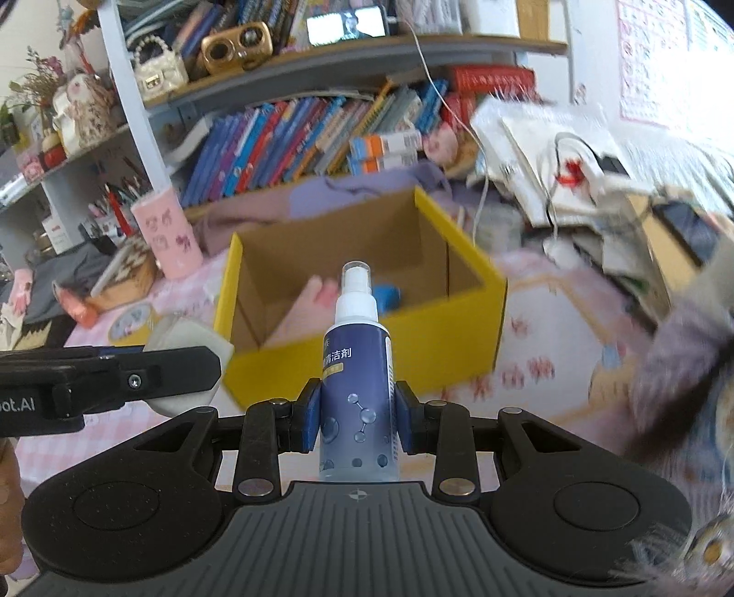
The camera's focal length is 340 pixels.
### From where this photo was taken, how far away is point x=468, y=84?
622 millimeters

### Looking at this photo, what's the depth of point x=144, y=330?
420 millimeters

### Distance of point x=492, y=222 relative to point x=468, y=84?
406 millimeters

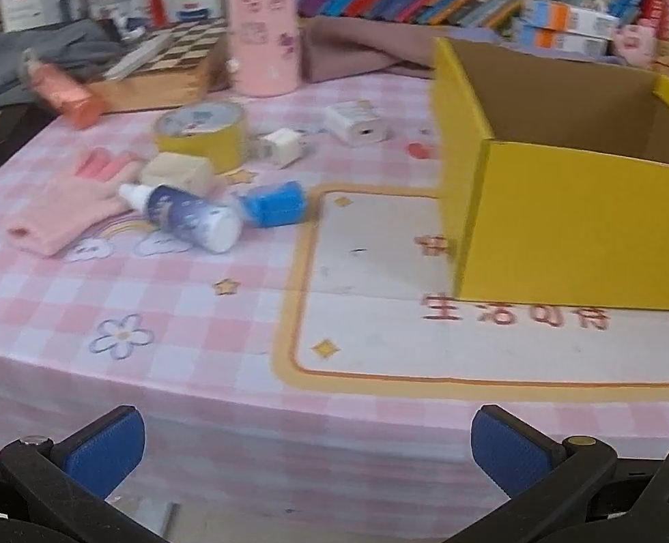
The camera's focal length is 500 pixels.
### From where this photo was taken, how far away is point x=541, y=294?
315 millimeters

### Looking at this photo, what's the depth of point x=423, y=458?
265 millimeters

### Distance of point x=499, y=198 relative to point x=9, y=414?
363 millimeters

